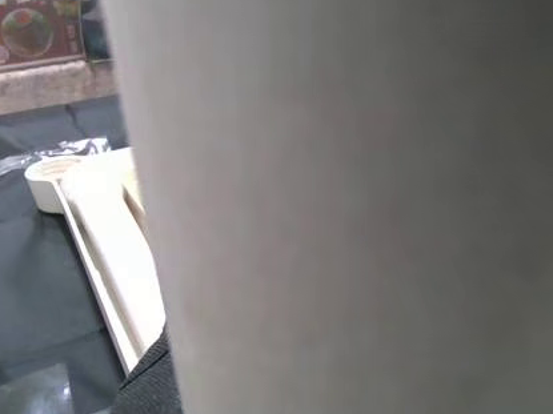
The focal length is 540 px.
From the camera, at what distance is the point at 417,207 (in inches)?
2.01

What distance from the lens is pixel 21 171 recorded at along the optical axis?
571mm

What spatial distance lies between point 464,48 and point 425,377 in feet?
0.104

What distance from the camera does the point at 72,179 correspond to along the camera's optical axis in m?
0.452

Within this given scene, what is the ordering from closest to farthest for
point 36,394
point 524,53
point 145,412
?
1. point 524,53
2. point 145,412
3. point 36,394

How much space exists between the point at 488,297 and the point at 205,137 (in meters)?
0.031

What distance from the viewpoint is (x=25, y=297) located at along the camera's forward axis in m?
0.372

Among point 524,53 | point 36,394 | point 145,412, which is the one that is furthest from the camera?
point 36,394

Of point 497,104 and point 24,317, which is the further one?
point 24,317

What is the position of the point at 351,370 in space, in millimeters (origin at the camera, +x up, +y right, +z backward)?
(-16, 8, -54)

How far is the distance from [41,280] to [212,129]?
37.9 centimetres

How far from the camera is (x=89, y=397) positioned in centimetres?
28.5

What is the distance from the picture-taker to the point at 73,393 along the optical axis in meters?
0.288

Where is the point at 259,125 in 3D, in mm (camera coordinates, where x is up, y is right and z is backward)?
(8, -2, -51)

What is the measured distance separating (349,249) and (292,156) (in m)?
0.011

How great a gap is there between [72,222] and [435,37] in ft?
1.322

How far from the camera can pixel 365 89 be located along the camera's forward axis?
50mm

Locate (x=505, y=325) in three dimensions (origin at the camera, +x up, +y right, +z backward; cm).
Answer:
(-1.2, 2.2, -5.1)

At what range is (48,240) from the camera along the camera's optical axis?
441mm

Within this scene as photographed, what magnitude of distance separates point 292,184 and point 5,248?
44.2cm

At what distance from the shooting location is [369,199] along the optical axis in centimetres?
5.2

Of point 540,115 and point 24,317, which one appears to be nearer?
point 540,115

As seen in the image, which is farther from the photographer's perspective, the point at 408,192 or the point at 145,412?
the point at 145,412
